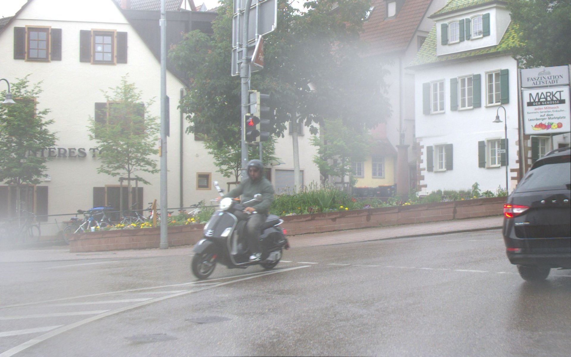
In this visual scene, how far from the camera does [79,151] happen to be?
3975cm

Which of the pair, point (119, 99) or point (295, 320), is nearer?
point (295, 320)

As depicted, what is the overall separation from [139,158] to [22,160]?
4250 millimetres

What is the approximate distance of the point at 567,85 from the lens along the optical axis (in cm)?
2769

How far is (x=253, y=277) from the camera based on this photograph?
44.8 ft

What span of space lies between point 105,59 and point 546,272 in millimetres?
31994

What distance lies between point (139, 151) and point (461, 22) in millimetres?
20462

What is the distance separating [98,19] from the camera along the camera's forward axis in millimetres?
40158

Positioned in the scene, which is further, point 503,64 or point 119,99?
point 503,64

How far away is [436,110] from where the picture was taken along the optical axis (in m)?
53.1

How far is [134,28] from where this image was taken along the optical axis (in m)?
40.5

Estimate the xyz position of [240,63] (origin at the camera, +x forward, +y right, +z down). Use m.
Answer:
(22.66, -0.96, -2.46)

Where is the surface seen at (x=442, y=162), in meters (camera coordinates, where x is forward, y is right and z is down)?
(52.82, 8.23, -0.64)

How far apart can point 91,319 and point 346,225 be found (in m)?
14.7

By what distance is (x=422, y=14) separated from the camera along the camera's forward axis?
63.0 metres

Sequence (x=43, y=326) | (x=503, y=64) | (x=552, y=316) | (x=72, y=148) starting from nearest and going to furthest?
(x=552, y=316), (x=43, y=326), (x=72, y=148), (x=503, y=64)

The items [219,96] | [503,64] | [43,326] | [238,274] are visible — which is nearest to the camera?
[43,326]

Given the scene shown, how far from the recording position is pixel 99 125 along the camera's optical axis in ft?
131

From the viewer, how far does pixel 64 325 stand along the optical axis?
376 inches

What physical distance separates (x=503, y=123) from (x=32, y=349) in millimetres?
43171

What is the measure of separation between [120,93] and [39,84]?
10.3ft

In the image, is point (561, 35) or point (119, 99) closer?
point (561, 35)

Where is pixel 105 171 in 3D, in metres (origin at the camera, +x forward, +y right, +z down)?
(39.91, -6.97, -0.12)
